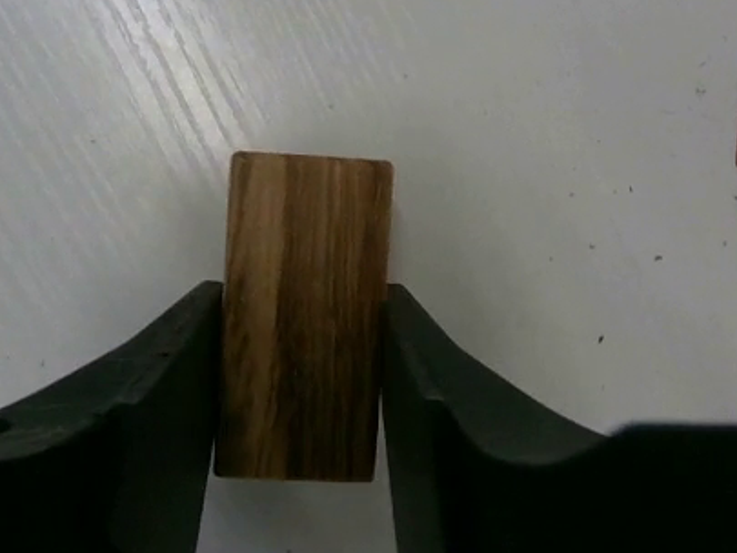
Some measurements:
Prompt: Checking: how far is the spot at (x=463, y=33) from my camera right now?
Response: 6.1 inches

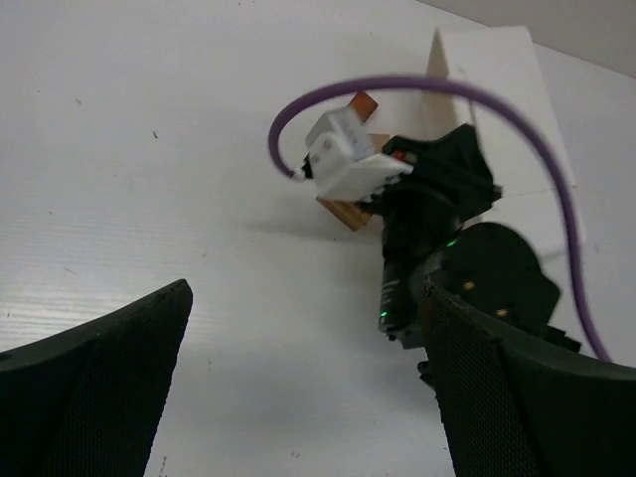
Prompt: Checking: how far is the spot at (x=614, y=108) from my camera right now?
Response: 27.5 inches

